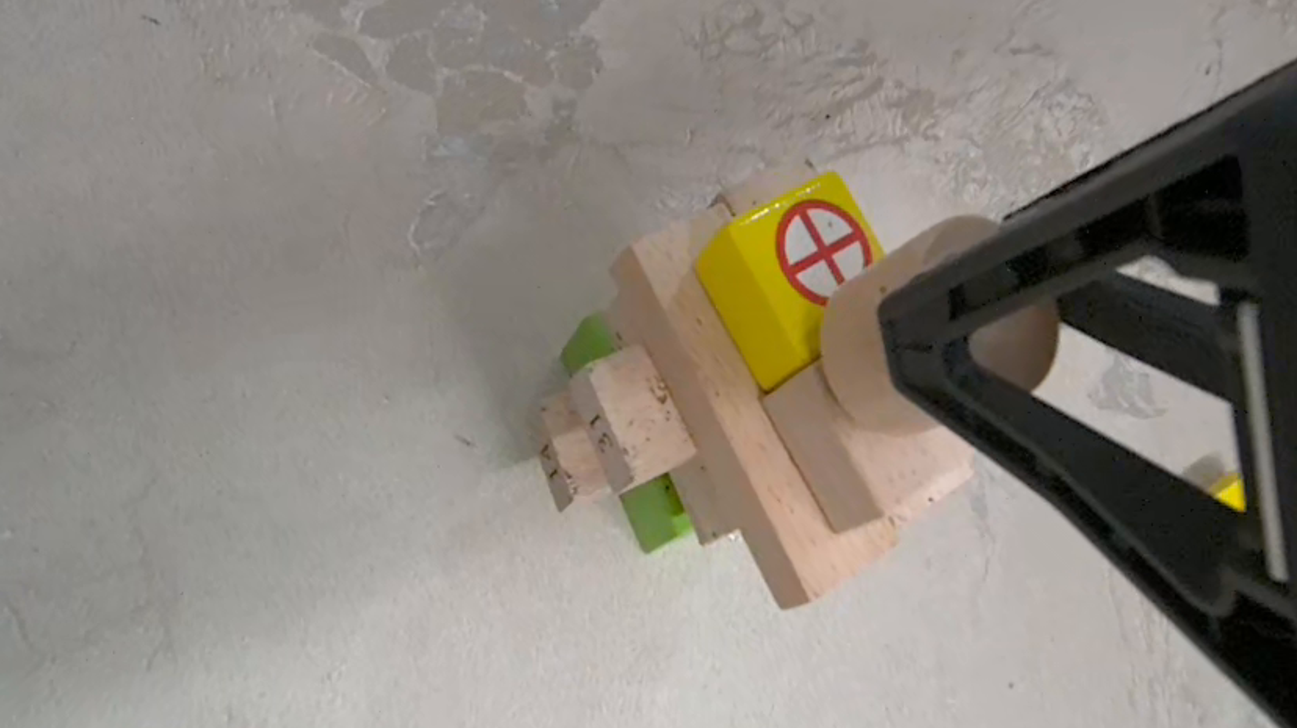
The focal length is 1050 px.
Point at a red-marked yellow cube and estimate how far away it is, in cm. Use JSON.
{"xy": [799, 243], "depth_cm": 20.1}
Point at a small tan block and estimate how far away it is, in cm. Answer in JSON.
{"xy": [622, 393], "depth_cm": 21.5}
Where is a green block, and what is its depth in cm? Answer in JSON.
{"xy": [653, 531], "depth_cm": 29.4}
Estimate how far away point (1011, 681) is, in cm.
33.2
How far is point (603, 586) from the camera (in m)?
0.293
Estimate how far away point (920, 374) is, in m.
0.162
